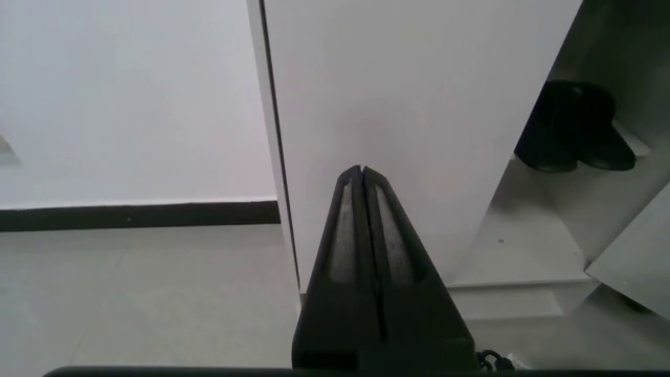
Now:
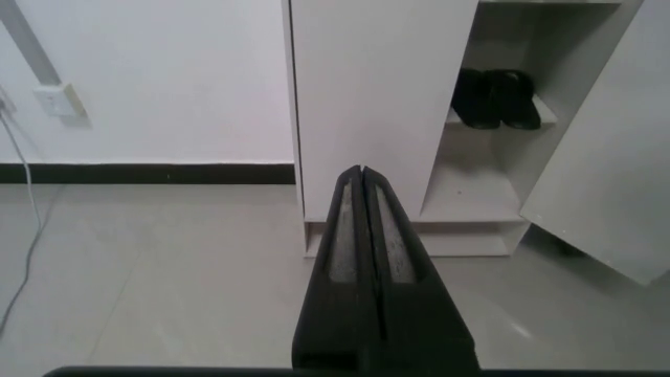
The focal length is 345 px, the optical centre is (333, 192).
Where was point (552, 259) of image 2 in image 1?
[618, 318]
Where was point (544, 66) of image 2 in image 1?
[626, 74]
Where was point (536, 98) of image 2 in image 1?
[615, 123]
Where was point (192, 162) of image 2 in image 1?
[155, 203]
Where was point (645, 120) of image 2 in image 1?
out of view
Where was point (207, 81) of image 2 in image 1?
[164, 103]
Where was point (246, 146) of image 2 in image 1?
[222, 181]
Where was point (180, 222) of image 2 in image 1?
[141, 282]
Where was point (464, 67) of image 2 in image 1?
hidden
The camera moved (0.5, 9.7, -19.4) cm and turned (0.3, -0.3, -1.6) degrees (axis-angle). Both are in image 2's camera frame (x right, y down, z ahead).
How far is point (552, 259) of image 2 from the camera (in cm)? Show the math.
Same point in image 1: (618, 318)
Lens distortion: small
With the camera's turn undone = (618, 318) rotated by (-0.3, 0.3, 1.6) degrees = (618, 329)
Parallax in y = 329 − 259 = 70 px
Pixels from centre = 329 − 192 = 137 px
Depth = (focal length × move down − pixels from centre × move ahead) ÷ parallax = (345 × 9.7 − 137 × (-19.4)) ÷ 70 = (3346.5 − (-2657.8)) ÷ 70 = 6004.3 ÷ 70 = 85.8 cm
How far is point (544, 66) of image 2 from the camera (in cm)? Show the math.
Same point in image 1: (626, 74)
Lens distortion: small
With the camera's turn undone = (626, 74) rotated by (-0.3, 0.3, 1.6) degrees = (632, 84)
Parallax in x = 632 − 544 = 88 px
Pixels from centre = 632 − 333 = 299 px
Depth = (focal length × move right − pixels from centre × move ahead) ÷ parallax = (345 × 0.5 − 299 × (-19.4)) ÷ 88 = (172.5 − (-5800.6)) ÷ 88 = 5973.1 ÷ 88 = 67.9 cm
